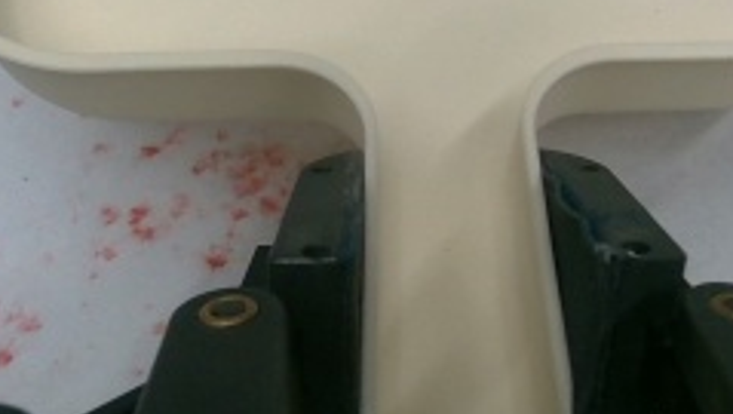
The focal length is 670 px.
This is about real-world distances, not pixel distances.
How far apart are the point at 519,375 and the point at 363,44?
69mm

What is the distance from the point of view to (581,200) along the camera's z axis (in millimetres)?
88

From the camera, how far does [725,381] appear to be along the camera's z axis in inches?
2.34

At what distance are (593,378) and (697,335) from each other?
1.6 cm

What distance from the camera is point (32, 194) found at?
0.535 ft

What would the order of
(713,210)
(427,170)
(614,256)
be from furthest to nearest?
(713,210) > (427,170) > (614,256)

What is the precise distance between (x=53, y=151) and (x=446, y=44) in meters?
0.098

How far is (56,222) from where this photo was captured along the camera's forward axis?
6.32 inches

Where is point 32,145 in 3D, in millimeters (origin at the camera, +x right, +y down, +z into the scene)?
(-79, -14, 166)

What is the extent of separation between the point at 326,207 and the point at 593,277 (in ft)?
0.115

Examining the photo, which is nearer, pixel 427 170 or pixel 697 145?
pixel 427 170

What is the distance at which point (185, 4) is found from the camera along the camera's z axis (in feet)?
0.452

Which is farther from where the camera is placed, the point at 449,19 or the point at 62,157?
the point at 62,157

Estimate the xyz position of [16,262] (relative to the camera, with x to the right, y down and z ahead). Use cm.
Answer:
(-8.1, 1.3, 16.0)

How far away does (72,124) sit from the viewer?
0.165m

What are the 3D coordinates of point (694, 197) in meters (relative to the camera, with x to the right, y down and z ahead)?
(0.072, -0.002, 0.141)

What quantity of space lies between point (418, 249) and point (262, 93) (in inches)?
1.47

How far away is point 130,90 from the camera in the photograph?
4.47 inches

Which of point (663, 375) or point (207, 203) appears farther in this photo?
point (207, 203)

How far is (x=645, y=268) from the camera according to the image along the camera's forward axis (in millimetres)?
73

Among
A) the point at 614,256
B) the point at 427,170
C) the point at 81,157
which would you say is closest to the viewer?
the point at 614,256

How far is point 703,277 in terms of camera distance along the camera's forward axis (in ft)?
0.451

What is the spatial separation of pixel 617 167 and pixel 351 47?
64 millimetres
